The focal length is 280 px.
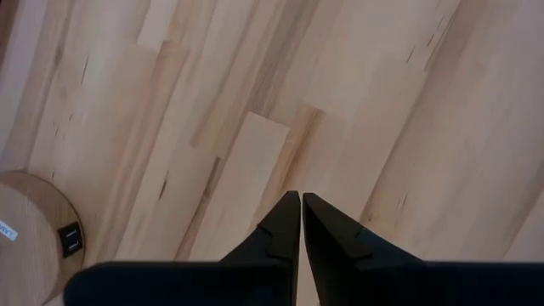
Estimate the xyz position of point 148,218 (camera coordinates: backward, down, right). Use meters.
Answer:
(-0.270, 0.062, -0.124)

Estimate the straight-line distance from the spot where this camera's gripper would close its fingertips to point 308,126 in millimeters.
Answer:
151

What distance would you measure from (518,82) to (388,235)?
0.177m

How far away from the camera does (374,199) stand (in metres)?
0.256

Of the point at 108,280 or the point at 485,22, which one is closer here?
the point at 108,280

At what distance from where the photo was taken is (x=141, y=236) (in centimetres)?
27.3

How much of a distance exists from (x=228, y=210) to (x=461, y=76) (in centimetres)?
24.4

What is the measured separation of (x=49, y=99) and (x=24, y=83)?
0.093ft

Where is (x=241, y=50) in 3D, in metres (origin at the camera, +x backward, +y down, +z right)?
(-0.247, -0.095, -0.029)

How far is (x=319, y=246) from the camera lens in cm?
8.4

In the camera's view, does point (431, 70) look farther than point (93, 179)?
No

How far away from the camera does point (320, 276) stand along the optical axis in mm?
83

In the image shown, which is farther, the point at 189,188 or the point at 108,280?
the point at 189,188

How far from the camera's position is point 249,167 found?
25.9 centimetres

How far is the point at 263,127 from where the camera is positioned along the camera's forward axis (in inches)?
10.01

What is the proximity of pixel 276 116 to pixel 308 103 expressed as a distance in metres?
0.032

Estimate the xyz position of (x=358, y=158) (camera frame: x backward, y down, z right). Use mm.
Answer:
(-253, 2, 77)

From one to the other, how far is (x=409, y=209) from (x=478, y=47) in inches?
6.09

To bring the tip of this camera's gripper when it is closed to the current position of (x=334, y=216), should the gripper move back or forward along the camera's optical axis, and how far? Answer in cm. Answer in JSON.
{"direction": "back", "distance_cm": 2.7}

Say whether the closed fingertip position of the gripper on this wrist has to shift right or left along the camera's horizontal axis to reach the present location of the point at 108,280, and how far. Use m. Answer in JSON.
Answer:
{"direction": "left", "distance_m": 0.031}

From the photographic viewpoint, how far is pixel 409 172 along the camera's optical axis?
251mm

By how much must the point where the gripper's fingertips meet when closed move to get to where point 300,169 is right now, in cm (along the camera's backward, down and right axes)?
(-14.7, -0.7, 1.5)

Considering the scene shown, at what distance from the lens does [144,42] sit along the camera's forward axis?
0.824 ft

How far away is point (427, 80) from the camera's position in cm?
24.2

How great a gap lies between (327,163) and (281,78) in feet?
0.289
